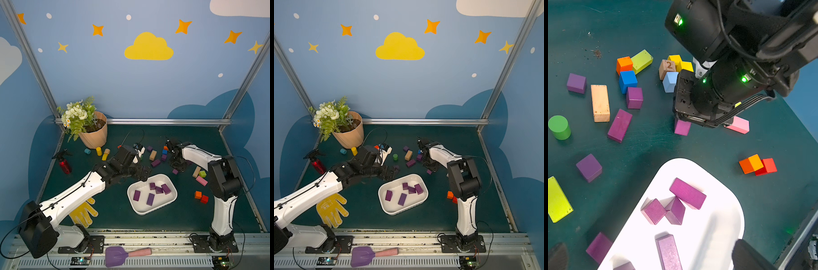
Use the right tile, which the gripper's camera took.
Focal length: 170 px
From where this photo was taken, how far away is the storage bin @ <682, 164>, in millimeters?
~278 mm
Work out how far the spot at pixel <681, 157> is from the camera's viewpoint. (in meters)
~0.35 m
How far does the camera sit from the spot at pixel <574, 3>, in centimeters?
~37 cm
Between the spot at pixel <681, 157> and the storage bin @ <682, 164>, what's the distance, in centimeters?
~7 cm
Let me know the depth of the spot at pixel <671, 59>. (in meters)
~0.42 m
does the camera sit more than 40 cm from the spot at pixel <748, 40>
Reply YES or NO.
NO
